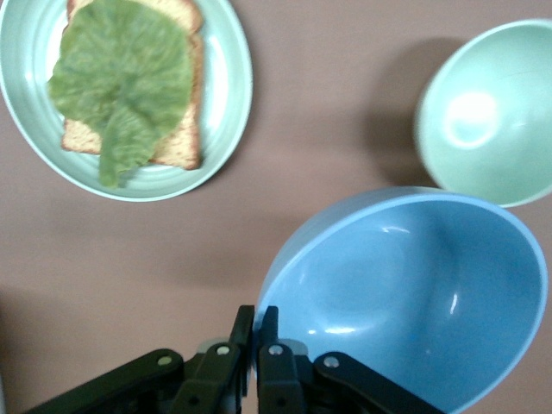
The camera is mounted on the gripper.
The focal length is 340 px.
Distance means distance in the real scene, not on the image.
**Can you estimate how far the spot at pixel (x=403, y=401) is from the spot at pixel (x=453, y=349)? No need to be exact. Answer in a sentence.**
Measured point to point, the spot at pixel (x=453, y=349) and the spot at pixel (x=403, y=401) are 0.11 metres apart.

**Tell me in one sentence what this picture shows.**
A black robot gripper is at the rim of a tilted blue bowl, near a light green bowl and a plate of bread and lettuce.

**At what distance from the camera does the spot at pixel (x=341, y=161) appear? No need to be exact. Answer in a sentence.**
The range from the camera to the spot at pixel (x=341, y=161) is 0.31 metres.

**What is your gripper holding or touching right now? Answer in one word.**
Bowl

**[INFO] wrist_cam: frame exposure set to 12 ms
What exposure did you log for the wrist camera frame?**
12 ms

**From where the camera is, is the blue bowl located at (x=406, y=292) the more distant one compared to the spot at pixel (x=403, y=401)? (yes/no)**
yes

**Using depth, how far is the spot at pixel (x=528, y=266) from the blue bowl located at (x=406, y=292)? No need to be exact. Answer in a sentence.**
The distance from the spot at pixel (x=528, y=266) to the blue bowl located at (x=406, y=292) is 0.07 metres.

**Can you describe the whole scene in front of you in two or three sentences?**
A pale green plate with a slice of bread topped by a green lettuce leaf sits at the upper left of a plain brownish surface. A light green bowl is at the upper right, and a larger blue bowl is tilted at the lower right. My black gripper fingers are at the bottom, at the rim of the blue bowl.

